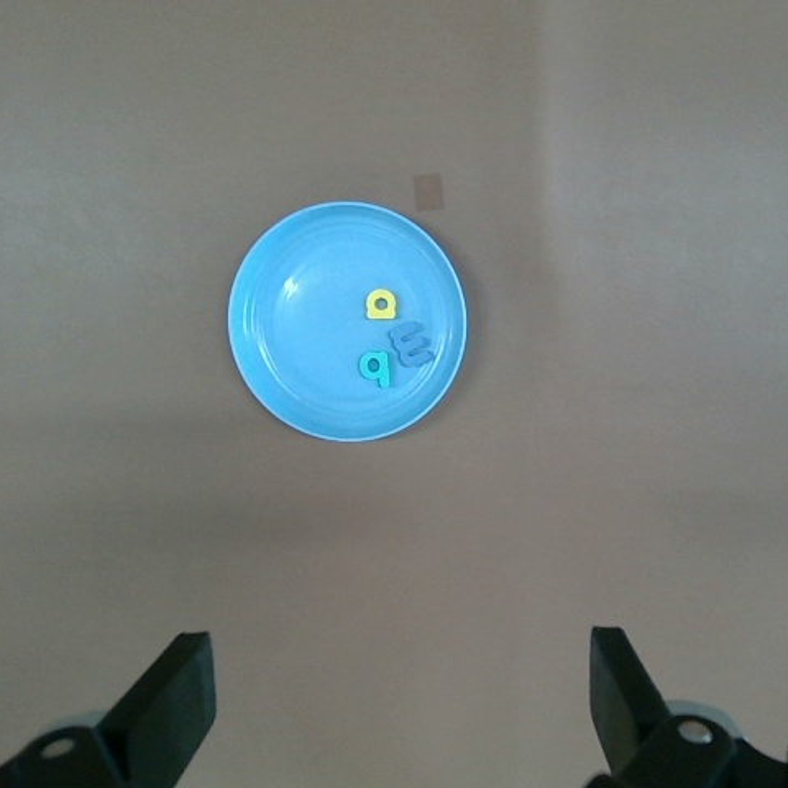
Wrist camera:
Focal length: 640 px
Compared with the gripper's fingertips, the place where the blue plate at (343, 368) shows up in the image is higher.
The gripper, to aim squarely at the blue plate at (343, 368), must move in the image up.
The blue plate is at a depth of 55.0 cm.
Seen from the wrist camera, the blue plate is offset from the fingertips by 7.8 cm left.
